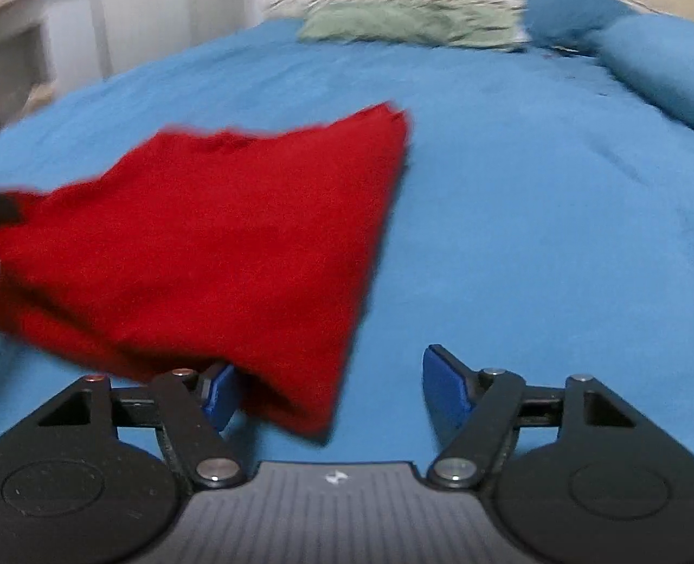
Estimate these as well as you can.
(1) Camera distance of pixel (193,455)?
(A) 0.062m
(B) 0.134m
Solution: A
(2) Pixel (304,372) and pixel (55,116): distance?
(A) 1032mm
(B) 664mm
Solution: B
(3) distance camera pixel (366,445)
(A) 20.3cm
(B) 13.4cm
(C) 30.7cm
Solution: B
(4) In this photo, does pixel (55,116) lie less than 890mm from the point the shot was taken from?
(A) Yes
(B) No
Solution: A
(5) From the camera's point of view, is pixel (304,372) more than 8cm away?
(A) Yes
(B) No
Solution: A
